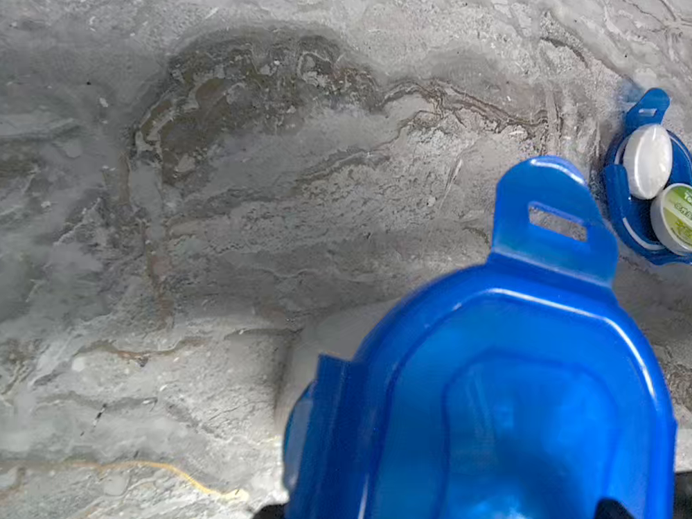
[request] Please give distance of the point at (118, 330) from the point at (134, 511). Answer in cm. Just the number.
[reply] 6.6
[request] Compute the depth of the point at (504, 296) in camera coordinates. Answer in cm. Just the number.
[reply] 9.2
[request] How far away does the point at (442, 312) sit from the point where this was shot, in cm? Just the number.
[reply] 8.9
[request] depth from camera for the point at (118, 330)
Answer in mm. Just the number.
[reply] 204
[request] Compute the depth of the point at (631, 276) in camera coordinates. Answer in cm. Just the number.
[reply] 26.4
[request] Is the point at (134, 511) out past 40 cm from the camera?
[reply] no
